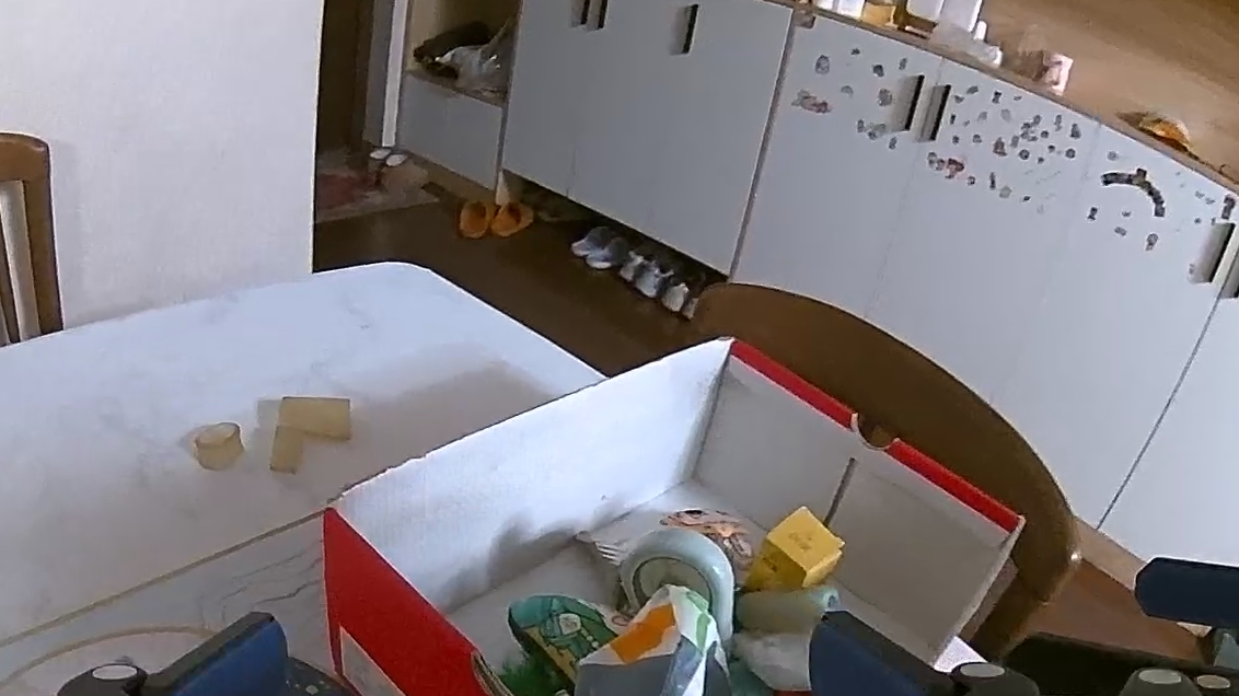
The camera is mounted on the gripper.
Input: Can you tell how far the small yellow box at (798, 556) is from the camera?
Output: Around 39 centimeters.
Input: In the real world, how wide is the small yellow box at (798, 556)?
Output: I'd put it at 4 centimeters.
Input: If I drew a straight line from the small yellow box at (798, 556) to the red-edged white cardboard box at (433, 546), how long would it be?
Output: It comes to 18 centimeters.
